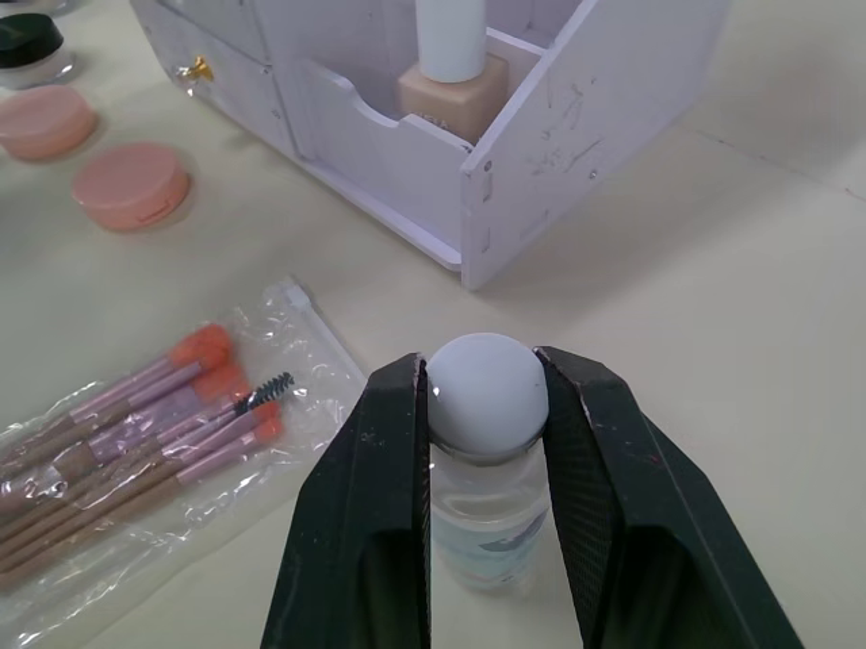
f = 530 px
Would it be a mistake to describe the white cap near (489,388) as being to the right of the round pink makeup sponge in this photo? No
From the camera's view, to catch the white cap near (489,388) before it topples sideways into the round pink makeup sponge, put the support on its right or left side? Left
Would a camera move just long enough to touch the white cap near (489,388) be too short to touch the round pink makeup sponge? Yes
